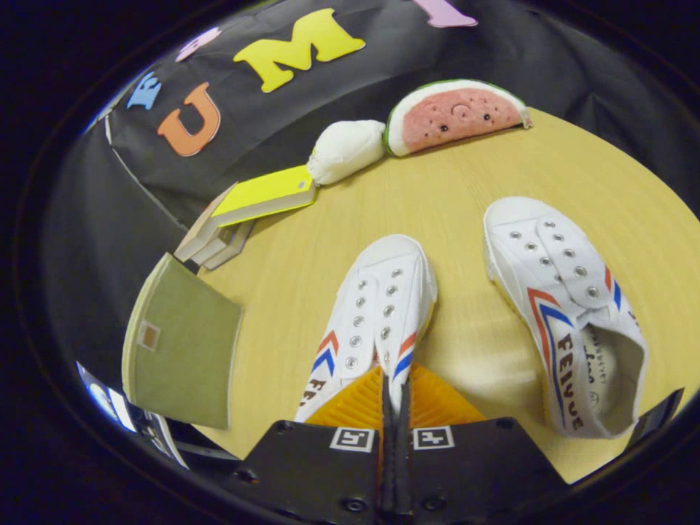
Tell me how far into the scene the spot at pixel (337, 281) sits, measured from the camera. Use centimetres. 28.9
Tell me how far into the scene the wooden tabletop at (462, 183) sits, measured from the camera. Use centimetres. 28.0
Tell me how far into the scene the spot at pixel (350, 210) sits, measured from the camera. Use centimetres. 38.4
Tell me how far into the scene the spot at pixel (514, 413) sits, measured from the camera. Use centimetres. 9.5
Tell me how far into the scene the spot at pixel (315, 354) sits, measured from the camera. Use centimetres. 23.8
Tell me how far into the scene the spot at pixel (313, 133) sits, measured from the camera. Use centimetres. 61.8
